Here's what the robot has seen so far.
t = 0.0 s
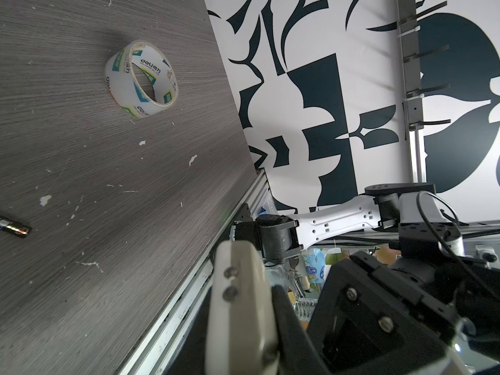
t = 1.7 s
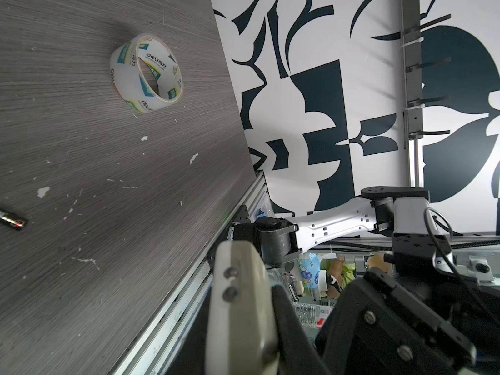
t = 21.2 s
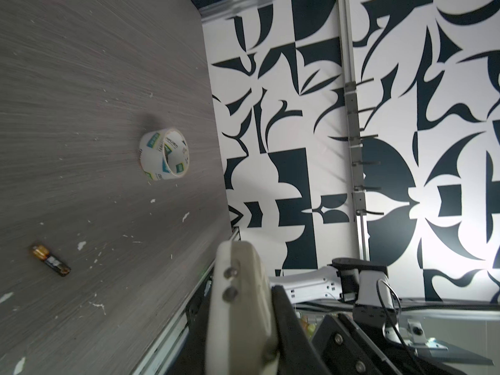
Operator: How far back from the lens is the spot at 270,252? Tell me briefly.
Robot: Depth: 83.2 cm.
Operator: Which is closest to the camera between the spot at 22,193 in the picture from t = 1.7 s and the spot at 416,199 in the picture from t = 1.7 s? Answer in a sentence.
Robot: The spot at 22,193 in the picture from t = 1.7 s sits closer.
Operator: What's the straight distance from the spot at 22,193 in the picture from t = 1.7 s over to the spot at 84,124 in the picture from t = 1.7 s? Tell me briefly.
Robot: Estimated: 8.9 cm.
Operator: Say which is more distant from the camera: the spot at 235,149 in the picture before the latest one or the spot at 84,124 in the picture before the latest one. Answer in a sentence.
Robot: I'd go with the spot at 235,149 in the picture before the latest one.
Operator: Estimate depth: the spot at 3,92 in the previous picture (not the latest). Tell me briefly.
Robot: Approximately 17.1 cm.
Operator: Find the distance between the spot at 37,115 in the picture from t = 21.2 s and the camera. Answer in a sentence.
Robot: The depth is 21.4 cm.
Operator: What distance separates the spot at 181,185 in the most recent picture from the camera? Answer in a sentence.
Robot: The depth is 47.3 cm.
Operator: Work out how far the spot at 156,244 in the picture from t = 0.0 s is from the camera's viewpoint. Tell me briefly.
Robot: Close to 31.2 cm.
